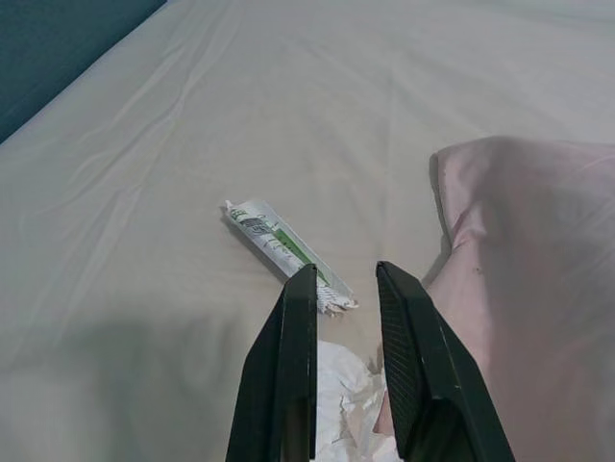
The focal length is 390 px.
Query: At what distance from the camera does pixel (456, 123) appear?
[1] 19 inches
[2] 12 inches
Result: [1]
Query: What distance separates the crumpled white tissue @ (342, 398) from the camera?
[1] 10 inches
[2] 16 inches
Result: [1]
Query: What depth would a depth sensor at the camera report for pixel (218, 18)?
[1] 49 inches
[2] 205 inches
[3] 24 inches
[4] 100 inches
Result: [3]
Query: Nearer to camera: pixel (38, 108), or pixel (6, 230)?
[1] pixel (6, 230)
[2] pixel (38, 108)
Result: [1]
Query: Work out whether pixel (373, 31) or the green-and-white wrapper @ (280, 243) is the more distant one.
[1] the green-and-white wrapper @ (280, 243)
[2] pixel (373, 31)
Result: [2]
